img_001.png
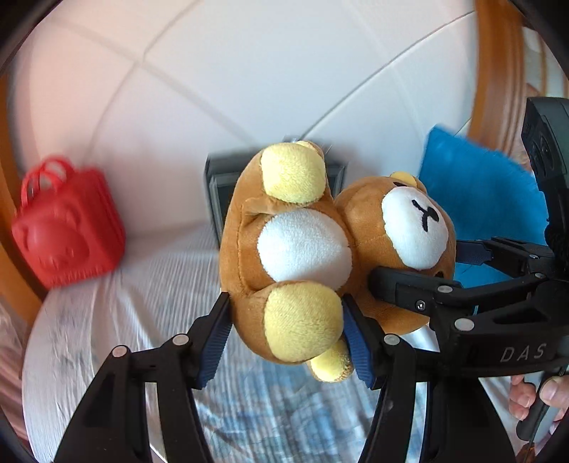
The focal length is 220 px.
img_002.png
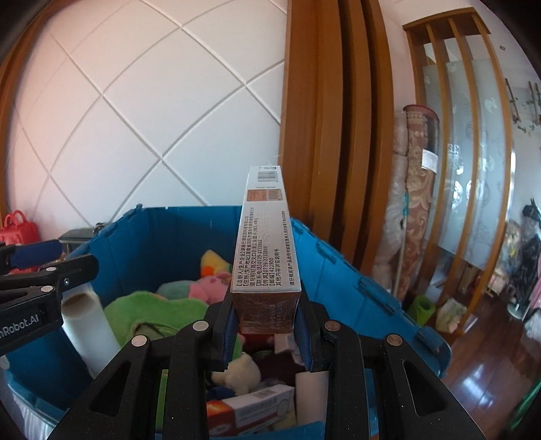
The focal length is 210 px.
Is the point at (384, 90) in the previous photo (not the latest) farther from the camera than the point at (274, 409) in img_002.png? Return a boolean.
true
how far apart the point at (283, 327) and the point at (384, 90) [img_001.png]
649 mm
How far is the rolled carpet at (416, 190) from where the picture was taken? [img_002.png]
780 mm
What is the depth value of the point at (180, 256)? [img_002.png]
557 mm
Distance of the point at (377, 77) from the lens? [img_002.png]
596 mm
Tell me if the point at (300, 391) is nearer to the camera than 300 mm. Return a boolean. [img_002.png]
true
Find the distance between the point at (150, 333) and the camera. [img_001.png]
277 mm
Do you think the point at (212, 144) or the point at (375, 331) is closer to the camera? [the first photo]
the point at (375, 331)
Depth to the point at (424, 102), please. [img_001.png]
490 mm
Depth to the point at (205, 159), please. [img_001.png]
473 mm
